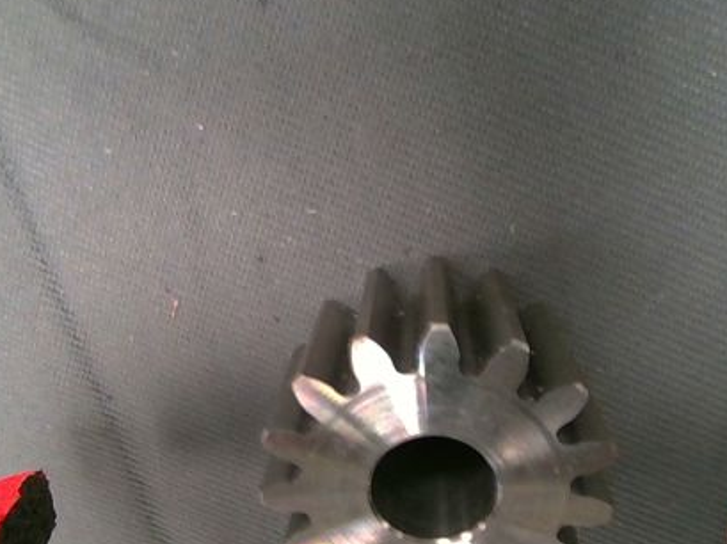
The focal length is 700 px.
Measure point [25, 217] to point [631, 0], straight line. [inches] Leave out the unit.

3.4

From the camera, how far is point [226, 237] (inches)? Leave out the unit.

4.0

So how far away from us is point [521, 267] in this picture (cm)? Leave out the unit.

10.0

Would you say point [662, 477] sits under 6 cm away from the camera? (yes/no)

No

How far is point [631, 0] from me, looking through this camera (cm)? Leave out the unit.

8.9

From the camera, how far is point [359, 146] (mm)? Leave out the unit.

96

